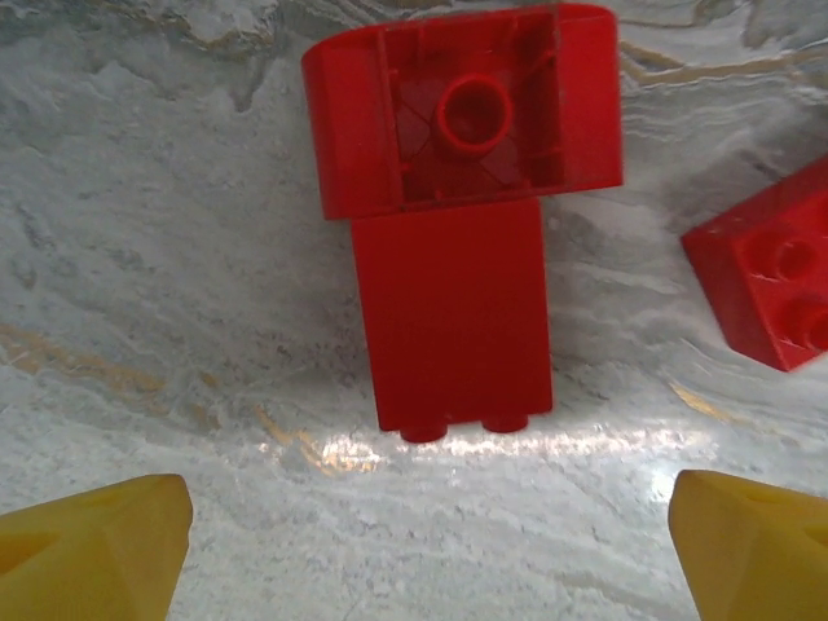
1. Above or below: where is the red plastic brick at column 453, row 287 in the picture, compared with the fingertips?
above
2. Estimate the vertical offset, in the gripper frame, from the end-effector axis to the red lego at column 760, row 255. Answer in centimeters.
up: 3.9 centimeters
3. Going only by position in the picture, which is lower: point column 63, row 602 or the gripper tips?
point column 63, row 602
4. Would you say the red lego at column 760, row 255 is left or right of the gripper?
right
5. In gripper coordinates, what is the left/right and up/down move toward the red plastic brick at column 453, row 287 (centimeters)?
right: 0.4 centimeters, then up: 3.8 centimeters
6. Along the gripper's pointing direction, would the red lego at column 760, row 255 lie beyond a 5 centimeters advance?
no
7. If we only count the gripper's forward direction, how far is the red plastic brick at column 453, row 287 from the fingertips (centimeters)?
1.0 centimeters
